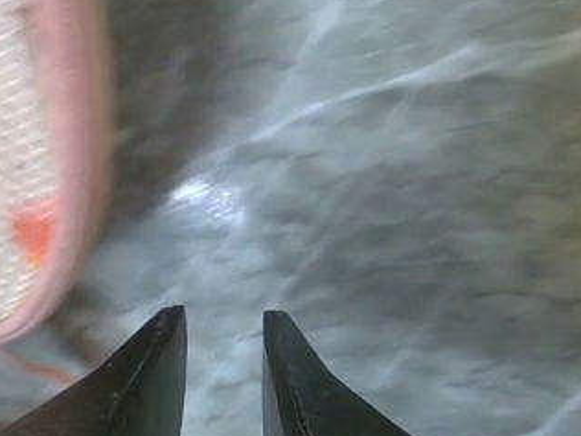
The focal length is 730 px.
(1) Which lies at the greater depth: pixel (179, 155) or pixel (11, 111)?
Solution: pixel (179, 155)
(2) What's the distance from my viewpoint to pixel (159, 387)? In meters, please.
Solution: around 0.124 m
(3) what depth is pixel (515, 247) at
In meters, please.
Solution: around 0.174 m
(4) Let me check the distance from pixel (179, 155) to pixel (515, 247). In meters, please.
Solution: around 0.084 m
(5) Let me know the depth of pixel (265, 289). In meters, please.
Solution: around 0.186 m
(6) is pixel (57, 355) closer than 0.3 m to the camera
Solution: yes
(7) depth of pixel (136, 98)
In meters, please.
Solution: around 0.175 m
